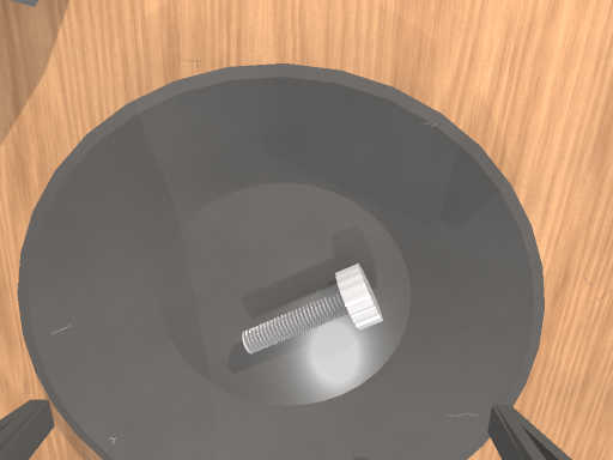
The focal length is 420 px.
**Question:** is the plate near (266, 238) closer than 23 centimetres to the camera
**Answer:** Yes.

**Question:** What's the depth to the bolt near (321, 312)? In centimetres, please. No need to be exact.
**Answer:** I'd say 13 centimetres.

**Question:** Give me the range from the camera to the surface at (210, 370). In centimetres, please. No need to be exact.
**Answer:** Somewhere near 15 centimetres.

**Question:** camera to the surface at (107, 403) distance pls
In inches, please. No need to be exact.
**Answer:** The surface at (107, 403) sits about 6 inches away.

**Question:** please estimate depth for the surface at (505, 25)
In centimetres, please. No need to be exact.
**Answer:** It's 12 centimetres away.

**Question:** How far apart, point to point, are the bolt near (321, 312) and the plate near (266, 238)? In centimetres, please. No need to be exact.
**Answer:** Best guess: 3 centimetres.

